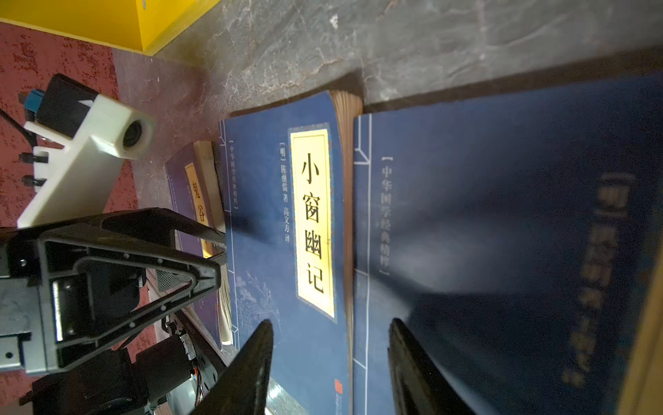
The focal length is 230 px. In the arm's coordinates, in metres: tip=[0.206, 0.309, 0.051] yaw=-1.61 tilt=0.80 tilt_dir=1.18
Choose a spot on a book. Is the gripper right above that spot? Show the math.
Book: at (286, 146)
Spot straight below the gripper: (361, 305)
Offset right in the picture ≈ -0.052 m
Offset up in the picture ≈ 0.070 m
Picture right, in the arm's axes = (cos(yaw), sin(yaw)) = (cos(-1.61), sin(-1.61)) = (-0.039, -0.999)
Picture up, in the arm's axes = (-sin(yaw), cos(yaw)) = (0.999, -0.039)
Move = offset right · picture right + offset up · picture up = -0.052 · (-0.039, -0.999) + 0.070 · (0.999, -0.039) = (0.072, 0.049) m
Goal = tip + move = (0.206, 0.309) + (0.072, 0.049) = (0.278, 0.358) m
Distance to move = √(0.072² + 0.049²) = 0.087 m
Lined up (within 0.02 m)? 0.087 ≥ 0.02, so no
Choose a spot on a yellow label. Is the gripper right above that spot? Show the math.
Yellow label: at (309, 143)
Spot straight below the gripper: (361, 305)
Offset right in the picture ≈ -0.033 m
Offset up in the picture ≈ 0.071 m
Picture right, in the arm's axes = (cos(yaw), sin(yaw)) = (cos(-1.61), sin(-1.61)) = (-0.039, -0.999)
Picture up, in the arm's axes = (-sin(yaw), cos(yaw)) = (0.999, -0.039)
Move = offset right · picture right + offset up · picture up = -0.033 · (-0.039, -0.999) + 0.071 · (0.999, -0.039) = (0.072, 0.030) m
Goal = tip + move = (0.206, 0.309) + (0.072, 0.030) = (0.278, 0.339) m
Distance to move = √(0.072² + 0.030²) = 0.078 m
Lined up (within 0.02 m)? 0.078 ≥ 0.02, so no
